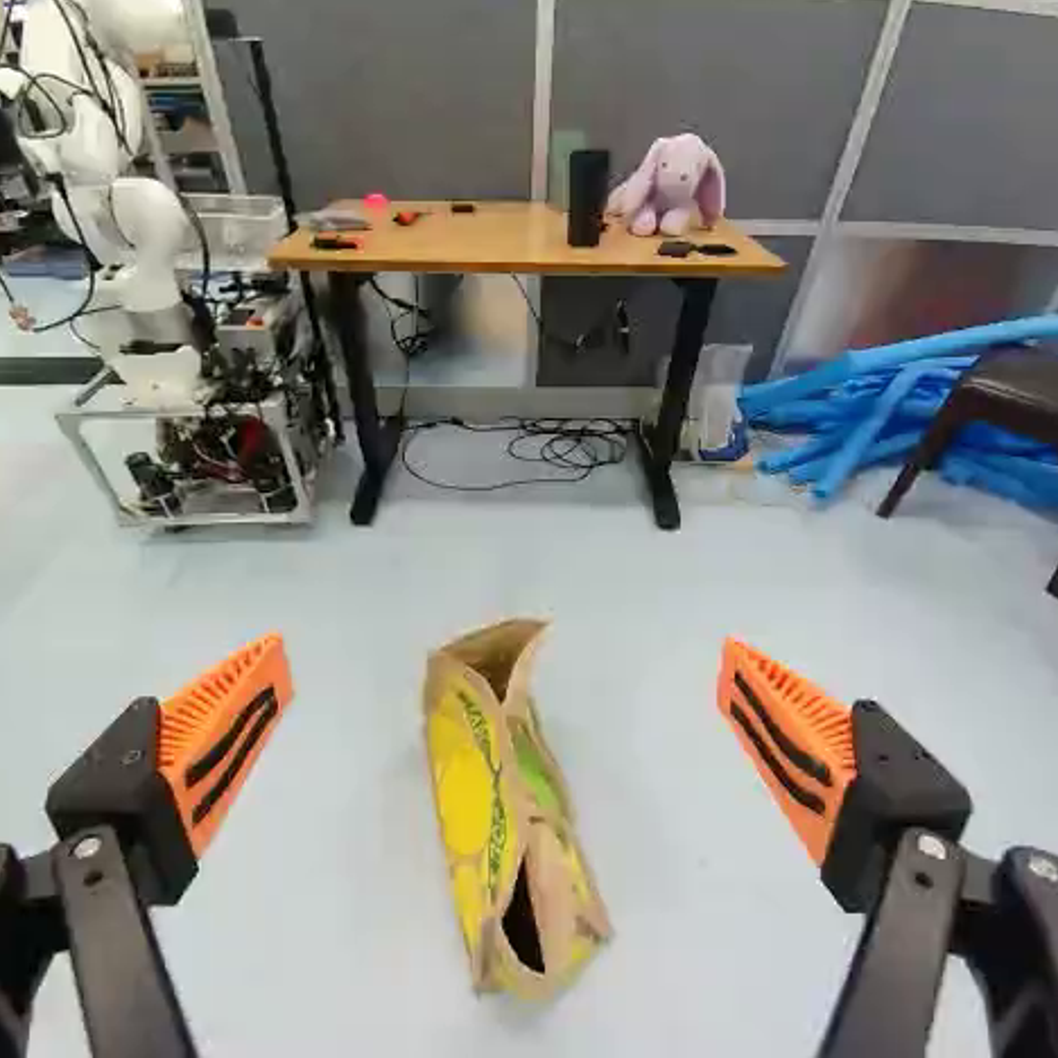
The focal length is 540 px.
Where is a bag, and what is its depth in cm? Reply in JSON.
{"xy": [471, 796], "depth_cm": 82.6}
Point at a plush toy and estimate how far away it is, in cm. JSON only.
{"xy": [672, 191], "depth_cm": 120.3}
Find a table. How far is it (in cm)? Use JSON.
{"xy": [496, 247], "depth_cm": 117.0}
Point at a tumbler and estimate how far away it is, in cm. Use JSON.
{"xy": [586, 200], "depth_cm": 113.2}
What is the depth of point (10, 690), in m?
1.136
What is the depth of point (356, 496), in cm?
159.0
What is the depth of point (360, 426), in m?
1.520
